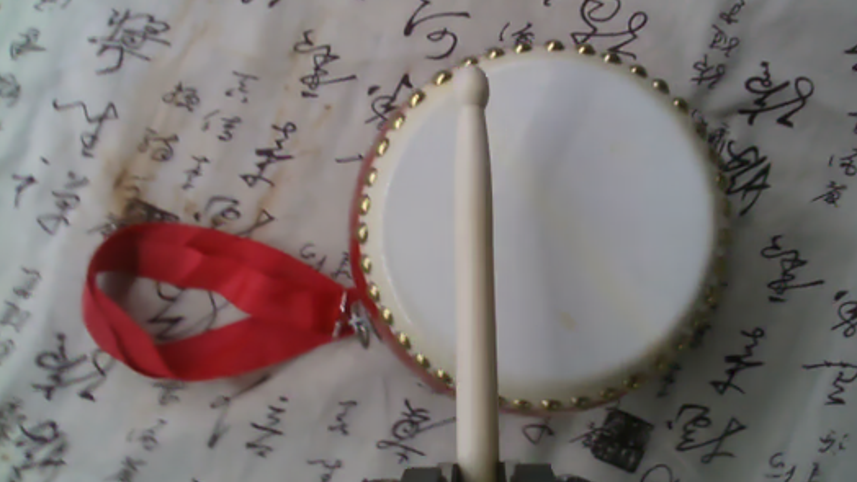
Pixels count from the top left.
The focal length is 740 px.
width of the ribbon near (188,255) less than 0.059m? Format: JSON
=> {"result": false}
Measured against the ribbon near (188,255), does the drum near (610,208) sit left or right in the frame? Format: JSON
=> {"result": "right"}
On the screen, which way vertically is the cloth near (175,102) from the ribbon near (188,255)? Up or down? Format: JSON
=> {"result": "up"}
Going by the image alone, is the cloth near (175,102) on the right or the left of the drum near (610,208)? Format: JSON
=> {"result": "left"}
